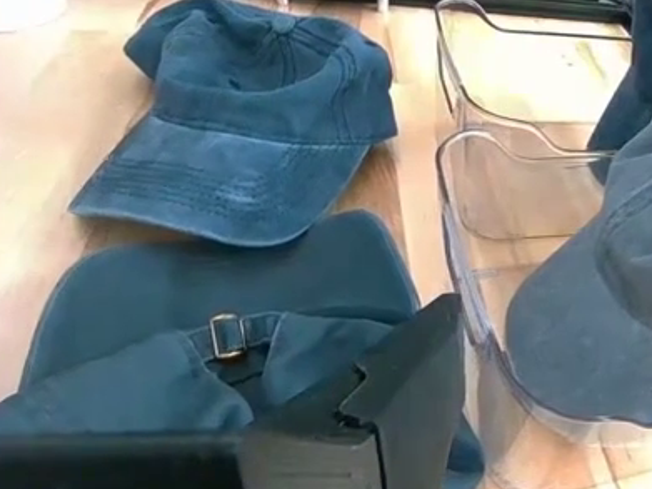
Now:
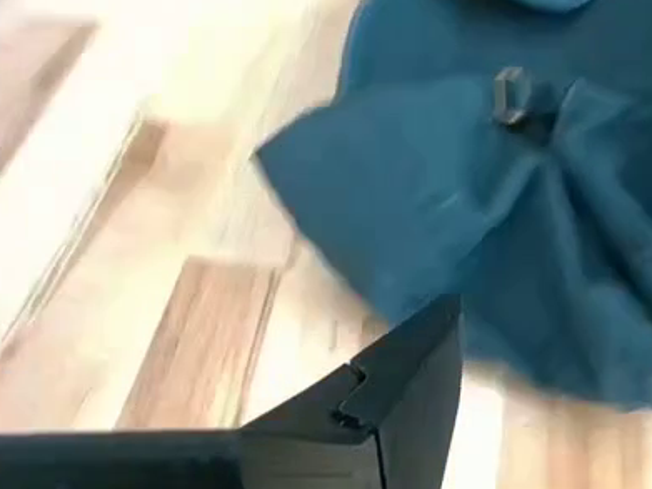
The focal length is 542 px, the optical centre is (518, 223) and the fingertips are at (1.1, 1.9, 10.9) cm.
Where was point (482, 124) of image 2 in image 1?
[185, 375]
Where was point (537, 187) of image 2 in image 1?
[233, 421]
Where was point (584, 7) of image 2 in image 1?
[298, 239]
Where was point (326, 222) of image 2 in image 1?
out of view
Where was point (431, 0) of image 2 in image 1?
[144, 258]
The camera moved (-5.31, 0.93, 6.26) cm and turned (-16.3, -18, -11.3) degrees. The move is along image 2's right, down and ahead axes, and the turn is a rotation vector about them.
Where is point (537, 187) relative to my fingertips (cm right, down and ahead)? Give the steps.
Same point in image 1: (233, 421)
Lens distortion: small
With the camera's turn undone = (233, 421) rotated by (16.3, 18, 11.3) degrees = (419, 212)
Disparity in x = 419 - 537 = -118 px
Pixels from centre = 419 - 518 = -99 px
Depth = (focal length * move right - pixels from centre * move ahead) / disparity = (542 * (-5.31) - (-99) * 6.26) / (-118) = (-2878.02 - (-619.74)) / (-118) = -2258.28 / (-118) = 19.1 cm
Right of the camera = (x - centre x) * depth / focal length = (537 - 518) * 19.1 / 542 = 0.7 cm
Down from the camera = (y - centre y) * depth / focal length = (187 - 223) * 19.1 / 542 = -1.3 cm
Offset = (right, down, depth) - fingertips = (0.7, -1.3, 19.1) - (1.1, 1.9, 10.9) = (-0.4, -3.2, 8.2) cm
Between the fingers? no
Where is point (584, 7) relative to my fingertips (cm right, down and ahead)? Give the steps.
Same point in image 1: (298, 239)
Lens distortion: small
With the camera's turn undone = (298, 239) rotated by (16.3, 18, 11.3) degrees = (490, 60)
Disparity in x = 490 - 584 = -94 px
Pixels from centre = 490 - 518 = -28 px
Depth = (focal length * move right - pixels from centre * move ahead) / disparity = (542 * (-5.31) - (-28) * 6.26) / (-94) = (-2878.02 - (-175.28)) / (-94) = -2702.74 / (-94) = 28.8 cm
Right of the camera = (x - centre x) * depth / focal length = (584 - 518) * 28.8 / 542 = 3.5 cm
Down from the camera = (y - centre y) * depth / focal length = (7 - 223) * 28.8 / 542 = -11.5 cm
Offset = (right, down, depth) - fingertips = (3.5, -11.5, 28.8) - (1.1, 1.9, 10.9) = (2.4, -13.4, 17.9) cm
Between the fingers? no
